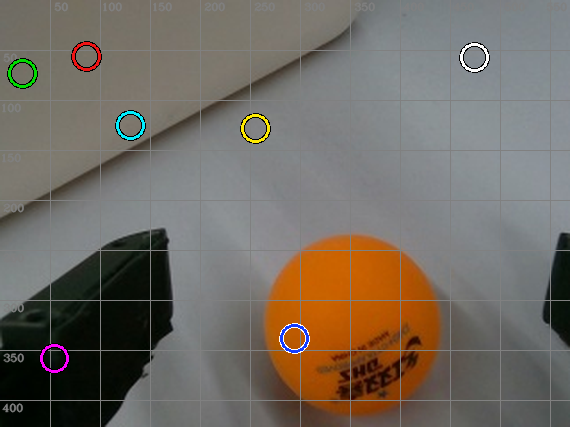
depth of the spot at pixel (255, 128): 6.2 in
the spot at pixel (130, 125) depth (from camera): 5.5 in
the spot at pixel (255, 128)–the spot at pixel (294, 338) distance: 3.9 in
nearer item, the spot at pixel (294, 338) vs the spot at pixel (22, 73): the spot at pixel (294, 338)
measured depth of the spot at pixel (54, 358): 1.9 in
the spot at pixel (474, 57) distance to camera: 6.6 in
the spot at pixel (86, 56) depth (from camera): 4.5 in
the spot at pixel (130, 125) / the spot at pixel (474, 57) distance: 5.8 in
